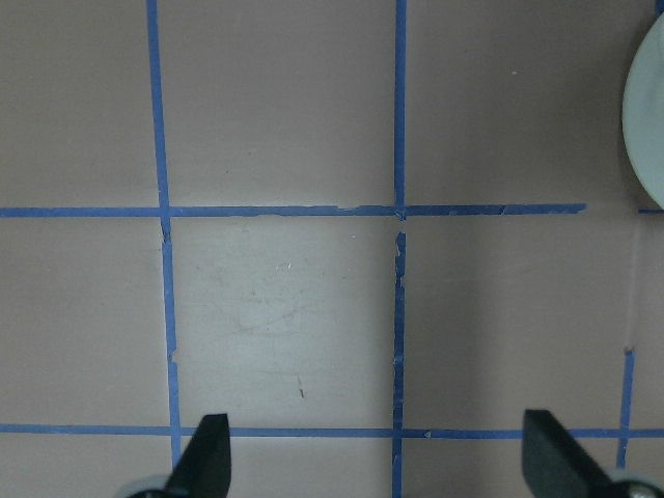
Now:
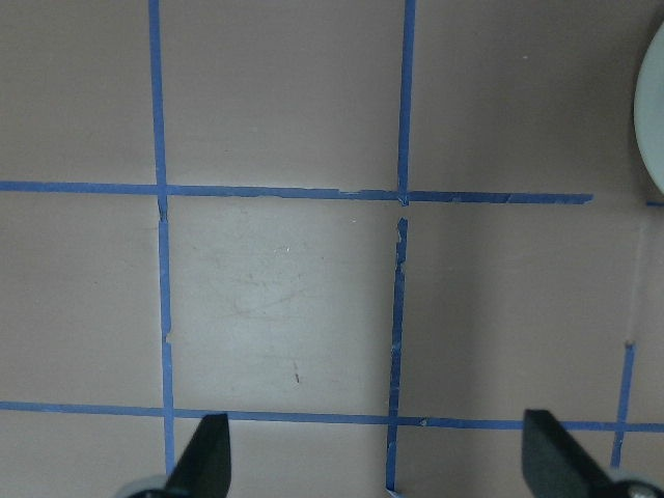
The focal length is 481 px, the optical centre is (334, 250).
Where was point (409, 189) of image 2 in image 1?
[406, 204]
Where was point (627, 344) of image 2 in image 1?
[626, 351]
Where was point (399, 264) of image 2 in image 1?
[399, 277]
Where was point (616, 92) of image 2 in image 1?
[604, 104]
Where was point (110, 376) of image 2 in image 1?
[117, 396]
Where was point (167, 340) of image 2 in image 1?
[173, 359]
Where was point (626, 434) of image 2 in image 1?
[629, 440]
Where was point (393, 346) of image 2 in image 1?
[395, 358]
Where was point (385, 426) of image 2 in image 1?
[390, 439]
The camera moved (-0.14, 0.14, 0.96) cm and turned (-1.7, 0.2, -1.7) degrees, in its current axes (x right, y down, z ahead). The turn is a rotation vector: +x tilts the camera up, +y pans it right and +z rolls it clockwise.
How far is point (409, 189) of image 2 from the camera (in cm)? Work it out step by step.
Same point in image 1: (406, 204)
Lens distortion: small
Corrected for the turn = (406, 204) rotated by (1.7, -0.2, 1.7) degrees = (406, 192)
Shift in x = 406 - 409 = -3 px, too small to triangulate
Depth by eye ~ 47.4 cm
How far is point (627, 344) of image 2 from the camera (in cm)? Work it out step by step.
Same point in image 1: (626, 351)
Lens distortion: small
Corrected for the turn = (626, 351) rotated by (1.7, -0.2, 1.7) degrees = (619, 344)
Shift in x = 619 - 627 = -8 px, too small to triangulate
Depth by eye ~ 49.4 cm
